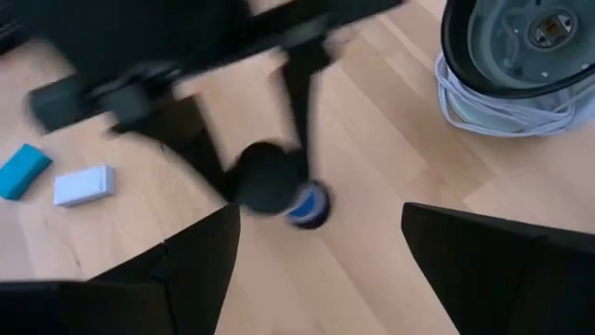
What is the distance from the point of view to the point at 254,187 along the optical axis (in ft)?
0.580

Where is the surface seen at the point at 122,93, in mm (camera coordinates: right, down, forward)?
(-82, -34, 140)

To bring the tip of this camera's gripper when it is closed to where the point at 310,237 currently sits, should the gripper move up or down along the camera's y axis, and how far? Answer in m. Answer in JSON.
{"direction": "down", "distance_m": 0.054}

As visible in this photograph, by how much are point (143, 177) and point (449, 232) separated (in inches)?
13.98

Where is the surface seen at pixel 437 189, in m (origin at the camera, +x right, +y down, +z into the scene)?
(0.147, 0.023, 0.316)

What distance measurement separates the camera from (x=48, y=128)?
14.6cm

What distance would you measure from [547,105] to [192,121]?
1.019 ft

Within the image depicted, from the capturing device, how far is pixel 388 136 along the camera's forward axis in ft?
1.117

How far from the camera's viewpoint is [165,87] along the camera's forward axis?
6.21 inches

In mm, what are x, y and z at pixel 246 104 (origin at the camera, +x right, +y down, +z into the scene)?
(-62, -77, 374)

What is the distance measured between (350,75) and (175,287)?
0.350 m

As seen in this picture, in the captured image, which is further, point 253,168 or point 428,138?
point 428,138

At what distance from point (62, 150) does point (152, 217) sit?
0.532 feet

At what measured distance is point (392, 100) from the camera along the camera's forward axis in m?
0.354

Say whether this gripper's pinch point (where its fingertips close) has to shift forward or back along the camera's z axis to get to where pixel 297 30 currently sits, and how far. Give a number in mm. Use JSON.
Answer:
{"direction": "forward", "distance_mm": 21}

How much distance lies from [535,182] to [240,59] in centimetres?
32.2

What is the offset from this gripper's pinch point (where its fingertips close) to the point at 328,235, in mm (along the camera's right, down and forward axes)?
(22, 52, 203)

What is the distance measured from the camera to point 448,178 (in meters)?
0.318

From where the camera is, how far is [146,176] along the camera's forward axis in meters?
0.356

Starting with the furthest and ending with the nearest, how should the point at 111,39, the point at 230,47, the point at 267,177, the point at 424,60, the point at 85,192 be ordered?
1. the point at 424,60
2. the point at 85,192
3. the point at 267,177
4. the point at 230,47
5. the point at 111,39

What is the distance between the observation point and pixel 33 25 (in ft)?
0.263

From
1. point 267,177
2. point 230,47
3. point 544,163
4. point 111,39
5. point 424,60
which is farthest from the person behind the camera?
point 424,60

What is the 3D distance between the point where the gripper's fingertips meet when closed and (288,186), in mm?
64

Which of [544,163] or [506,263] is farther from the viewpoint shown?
[544,163]

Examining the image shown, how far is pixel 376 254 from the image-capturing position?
0.301 meters

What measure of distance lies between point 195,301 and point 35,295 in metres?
0.041

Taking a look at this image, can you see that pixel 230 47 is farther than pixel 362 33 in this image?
No
